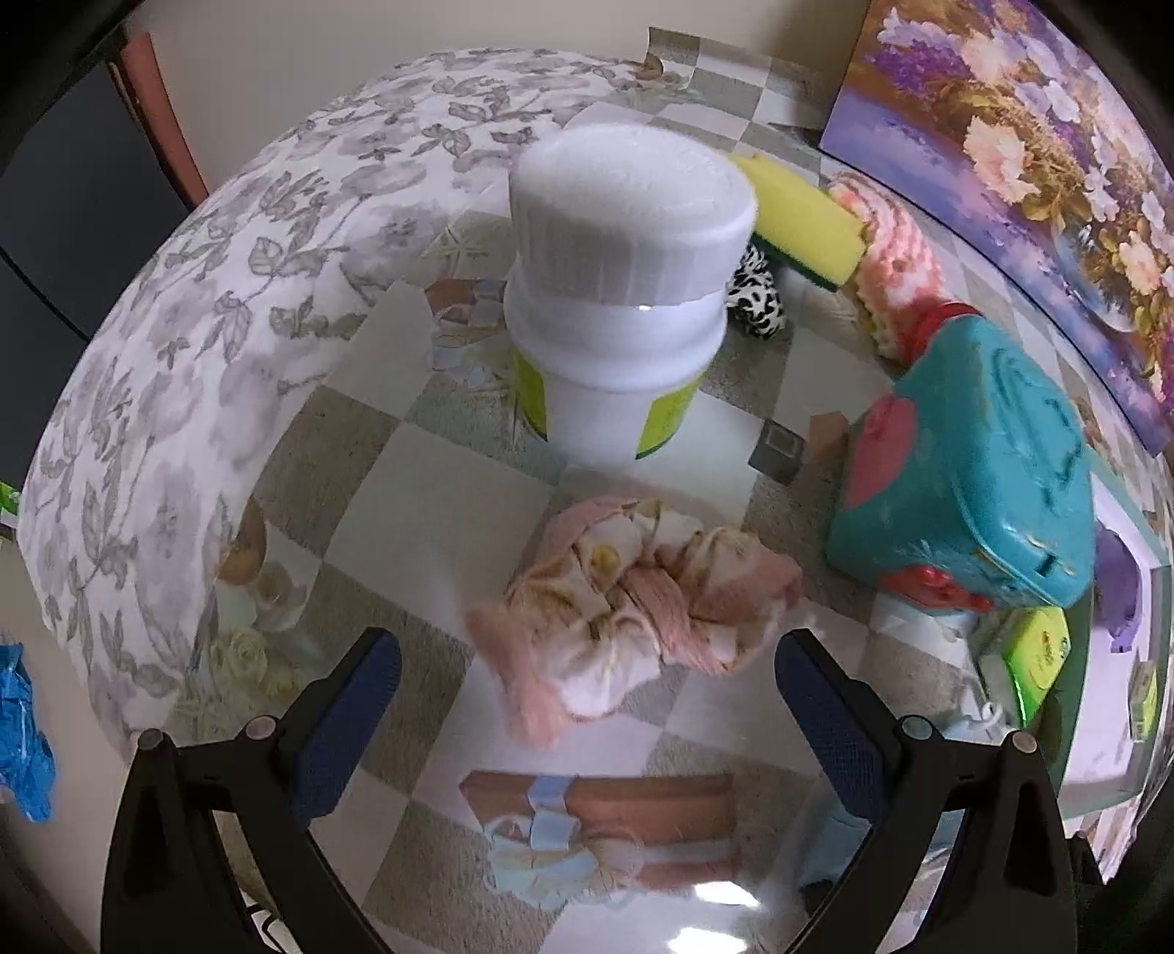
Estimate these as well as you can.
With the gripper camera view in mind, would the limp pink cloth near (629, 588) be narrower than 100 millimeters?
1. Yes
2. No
1
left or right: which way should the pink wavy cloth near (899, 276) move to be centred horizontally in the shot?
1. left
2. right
1
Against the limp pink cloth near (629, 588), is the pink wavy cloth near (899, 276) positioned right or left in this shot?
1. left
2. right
2
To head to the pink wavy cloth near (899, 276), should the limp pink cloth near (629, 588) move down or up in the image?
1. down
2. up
2
